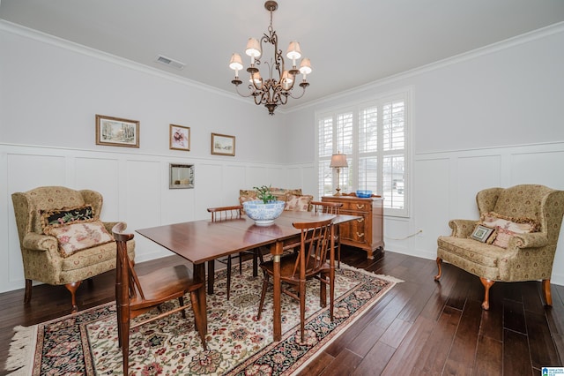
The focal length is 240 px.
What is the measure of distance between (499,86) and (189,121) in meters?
4.49

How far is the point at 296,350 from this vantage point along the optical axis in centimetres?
166

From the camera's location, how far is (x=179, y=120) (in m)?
3.91

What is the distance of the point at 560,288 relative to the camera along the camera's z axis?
8.52 ft

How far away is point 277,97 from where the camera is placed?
239 cm

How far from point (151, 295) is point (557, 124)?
4393 mm

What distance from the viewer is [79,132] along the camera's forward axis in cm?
303

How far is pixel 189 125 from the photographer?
403 cm

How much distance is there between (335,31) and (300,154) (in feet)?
9.45

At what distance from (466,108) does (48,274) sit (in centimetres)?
520

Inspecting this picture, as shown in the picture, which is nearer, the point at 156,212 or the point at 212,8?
the point at 212,8

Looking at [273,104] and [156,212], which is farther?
[156,212]

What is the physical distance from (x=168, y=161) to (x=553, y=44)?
5.20 metres

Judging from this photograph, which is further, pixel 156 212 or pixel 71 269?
pixel 156 212

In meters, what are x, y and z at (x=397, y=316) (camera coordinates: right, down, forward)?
(1.02, 1.14, 2.08)

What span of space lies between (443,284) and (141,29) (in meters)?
4.49

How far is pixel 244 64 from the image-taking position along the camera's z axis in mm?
3467

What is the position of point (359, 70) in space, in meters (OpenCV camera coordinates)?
(1.21, -1.83, 3.66)

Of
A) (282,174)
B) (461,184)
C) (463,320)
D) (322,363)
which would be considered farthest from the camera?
(282,174)

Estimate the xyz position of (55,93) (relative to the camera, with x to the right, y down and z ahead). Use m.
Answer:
(-2.74, -1.15, 2.86)

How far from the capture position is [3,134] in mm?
2576

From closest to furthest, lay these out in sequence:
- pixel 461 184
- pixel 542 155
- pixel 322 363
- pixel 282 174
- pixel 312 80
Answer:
pixel 322 363
pixel 542 155
pixel 461 184
pixel 312 80
pixel 282 174

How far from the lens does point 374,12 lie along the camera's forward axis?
240 cm
